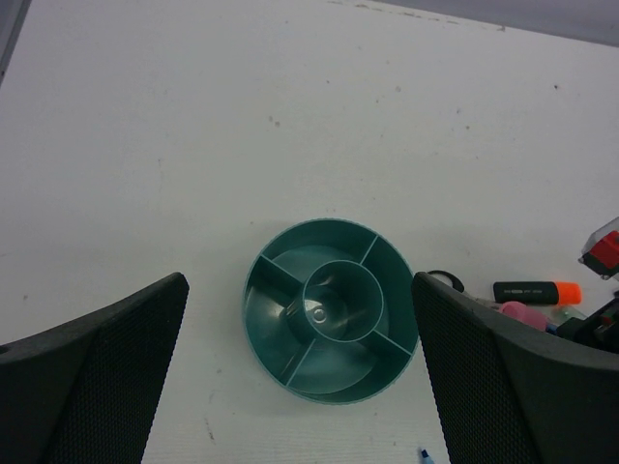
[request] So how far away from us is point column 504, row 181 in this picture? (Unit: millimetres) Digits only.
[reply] 495
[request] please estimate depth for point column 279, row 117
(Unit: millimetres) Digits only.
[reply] 463
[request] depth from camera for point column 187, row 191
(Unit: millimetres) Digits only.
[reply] 409
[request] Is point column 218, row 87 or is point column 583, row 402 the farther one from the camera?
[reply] point column 218, row 87
